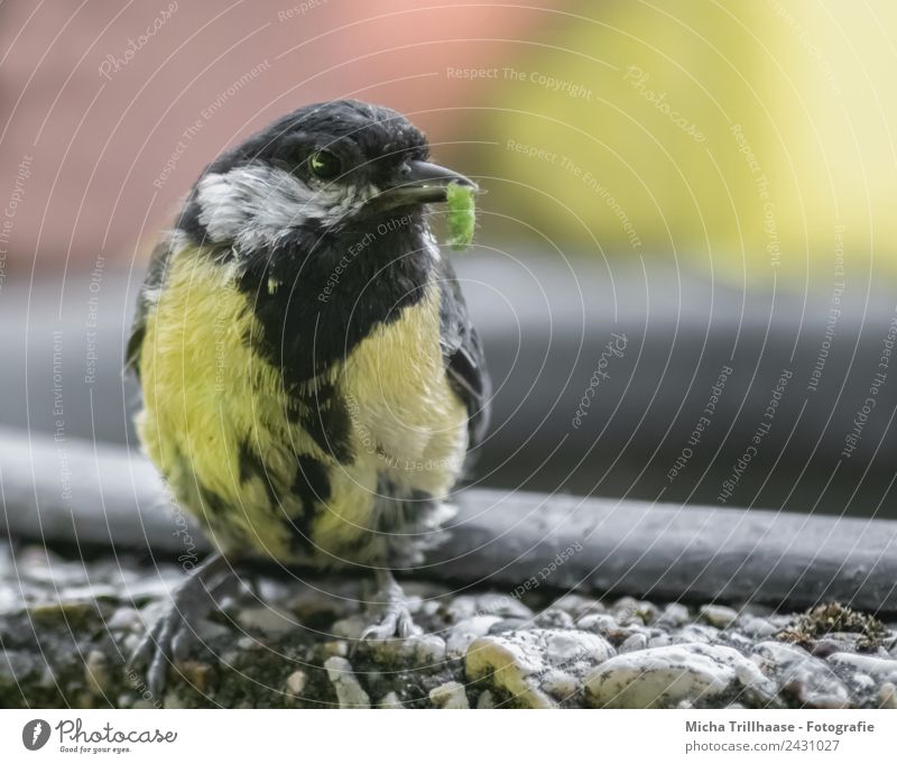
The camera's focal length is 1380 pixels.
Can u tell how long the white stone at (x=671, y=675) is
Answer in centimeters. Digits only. 2.8
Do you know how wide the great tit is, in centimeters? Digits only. 5.9
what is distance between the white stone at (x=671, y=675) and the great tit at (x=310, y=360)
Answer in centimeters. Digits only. 7.7
